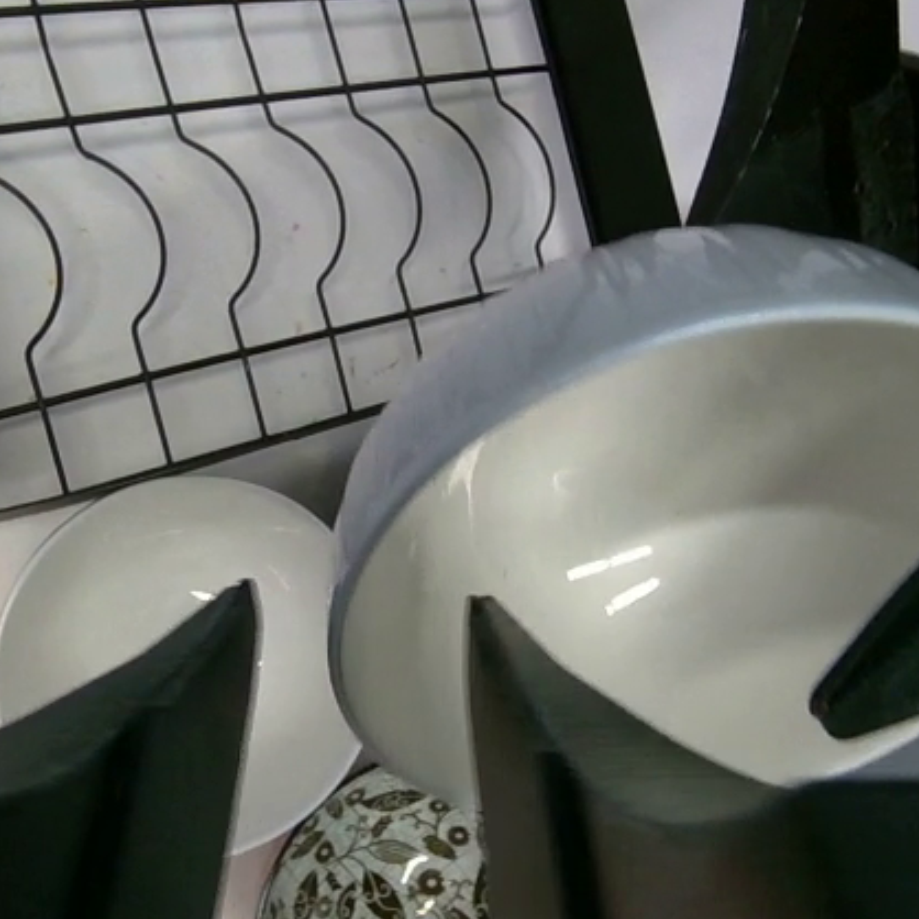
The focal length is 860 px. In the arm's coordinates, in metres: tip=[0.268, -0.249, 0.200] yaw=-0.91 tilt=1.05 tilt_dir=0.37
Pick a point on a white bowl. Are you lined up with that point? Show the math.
White bowl: pixel (157, 548)
Spot straight below the gripper: (360, 610)
Error right in the image ≈ -0.005 m
Error up in the image ≈ 0.018 m
Image right, in the arm's axes = (cos(yaw), sin(yaw)) = (cos(-0.91), sin(-0.91)) = (0.614, -0.790)
Image up, in the arm's axes = (-sin(yaw), cos(yaw)) = (0.790, 0.614)
Move = error right × image right + error up × image up = -0.005 × (0.614, -0.790) + 0.018 × (0.790, 0.614) = (0.011, 0.015) m
New position = tip + move = (0.268, -0.249) + (0.011, 0.015) = (0.279, -0.234) m
Length of the move = √(0.011² + 0.015²) = 0.019 m
Lined up (within 0.02 m)? 0.019 < 0.02, so yes
